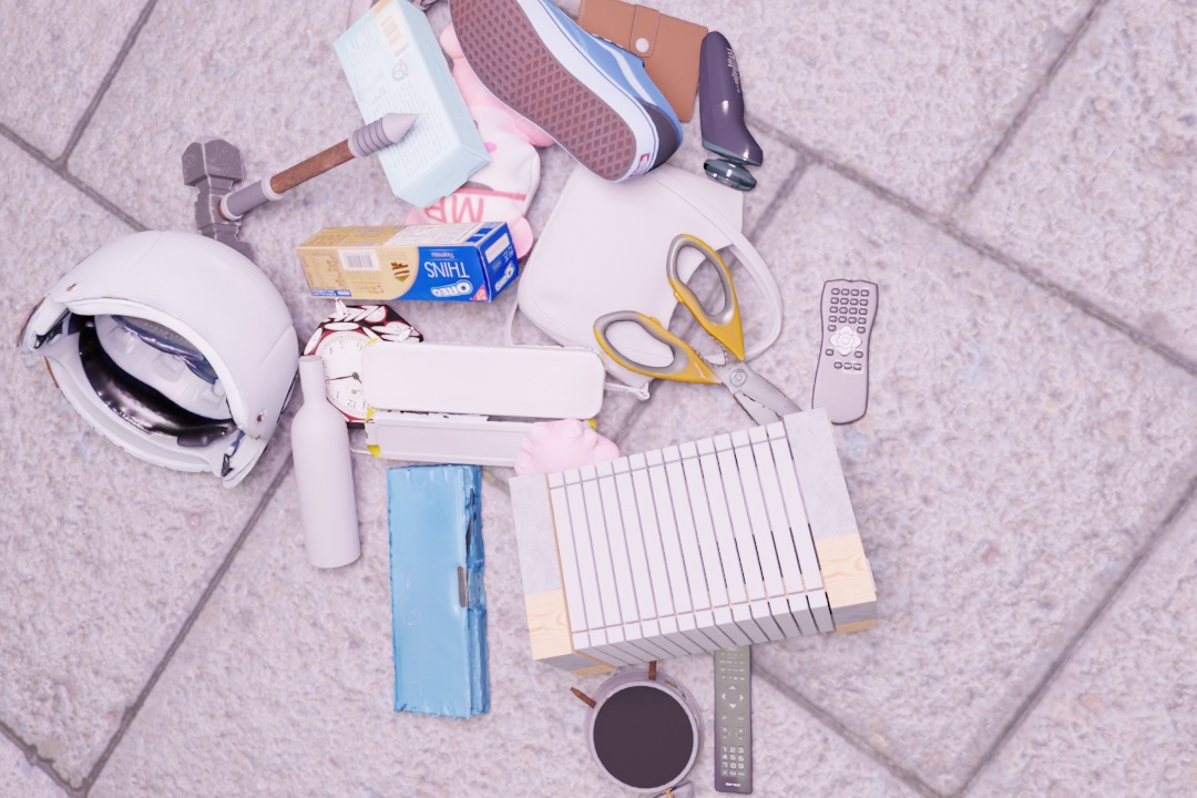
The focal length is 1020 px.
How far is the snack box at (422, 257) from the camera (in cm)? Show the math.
Opposite edges: (302, 269), (518, 261)
True size ≈ 19.4 cm
Size in the image = sqrt((518 - 302)^2 + (269 - 261)^2) = 216 px
Depth = focal length * true size / size in the image = 1020 * 19.4 / 216 = 91.6 cm
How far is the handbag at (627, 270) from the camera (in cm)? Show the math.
Opposite edges: (515, 302), (782, 302)
True size ≈ 23.4 cm
Size in the image = 782 - 515 = 267 px
Depth = focal length * true size / size in the image = 1020 * 23.4 / 267 = 89.4 cm
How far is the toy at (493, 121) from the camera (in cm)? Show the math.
Opposite edges: (453, 25), (417, 224)
True size ≈ 18.3 cm
Size in the image = sqrt((453 - 417)^2 + (224 - 25)^2) = 202 px
Depth = focal length * true size / size in the image = 1020 * 18.3 / 202 = 92.4 cm
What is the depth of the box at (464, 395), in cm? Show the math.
Opposite edges: (364, 397), (602, 404)
True size ≈ 20.9 cm
Size in the image = sqrt((602 - 364)^2 + (404 - 397)^2) = 238 px
Depth = focal length * true size / size in the image = 1020 * 20.9 / 238 = 89.6 cm
